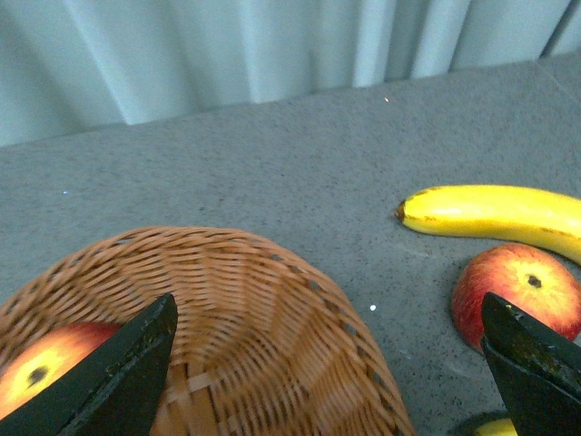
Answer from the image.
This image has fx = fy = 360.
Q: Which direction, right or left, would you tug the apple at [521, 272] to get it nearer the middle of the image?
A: left
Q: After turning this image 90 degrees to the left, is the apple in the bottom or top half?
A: top
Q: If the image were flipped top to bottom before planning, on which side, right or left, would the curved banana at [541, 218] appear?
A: right
